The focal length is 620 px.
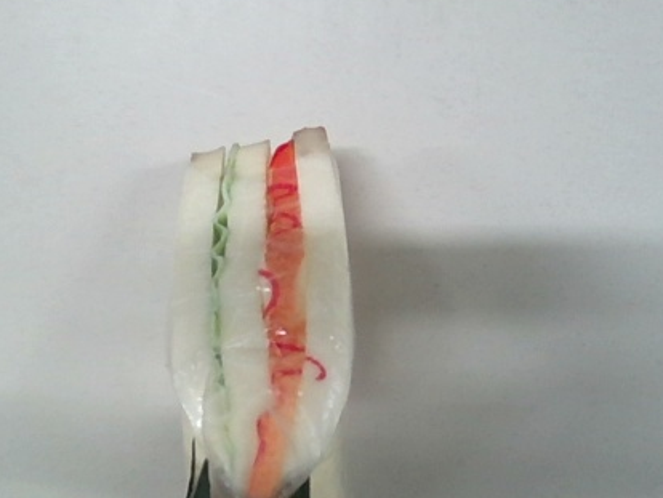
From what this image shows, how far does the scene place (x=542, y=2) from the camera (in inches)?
8.97

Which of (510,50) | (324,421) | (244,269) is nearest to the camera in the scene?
(324,421)

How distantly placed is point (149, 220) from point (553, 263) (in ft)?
0.521

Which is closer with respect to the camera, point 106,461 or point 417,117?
point 417,117

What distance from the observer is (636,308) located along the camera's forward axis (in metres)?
0.248

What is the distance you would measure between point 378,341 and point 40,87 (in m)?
0.164

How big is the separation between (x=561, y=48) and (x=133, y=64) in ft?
0.512

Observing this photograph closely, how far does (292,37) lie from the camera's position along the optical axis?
231 millimetres

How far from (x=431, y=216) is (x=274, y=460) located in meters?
0.129

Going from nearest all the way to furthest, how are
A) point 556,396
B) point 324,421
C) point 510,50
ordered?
1. point 324,421
2. point 510,50
3. point 556,396

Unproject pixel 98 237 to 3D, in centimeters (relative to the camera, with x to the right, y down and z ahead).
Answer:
(-9.3, -0.4, 24.5)

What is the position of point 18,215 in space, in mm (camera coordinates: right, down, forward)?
(-125, -13, 244)

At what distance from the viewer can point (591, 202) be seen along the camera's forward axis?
0.241 meters

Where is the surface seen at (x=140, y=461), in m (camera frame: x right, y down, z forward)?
(-0.084, 0.094, 0.264)

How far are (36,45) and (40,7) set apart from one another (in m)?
0.014

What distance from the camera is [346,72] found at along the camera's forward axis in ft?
0.764

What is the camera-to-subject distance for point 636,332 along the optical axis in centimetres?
25.0

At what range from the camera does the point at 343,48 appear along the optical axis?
0.231 metres

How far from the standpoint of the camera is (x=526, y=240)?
0.799 ft

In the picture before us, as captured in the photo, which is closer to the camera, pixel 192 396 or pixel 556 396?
pixel 192 396

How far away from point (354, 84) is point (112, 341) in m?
0.142

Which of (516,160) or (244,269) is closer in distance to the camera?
(244,269)

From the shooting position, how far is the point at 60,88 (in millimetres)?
235
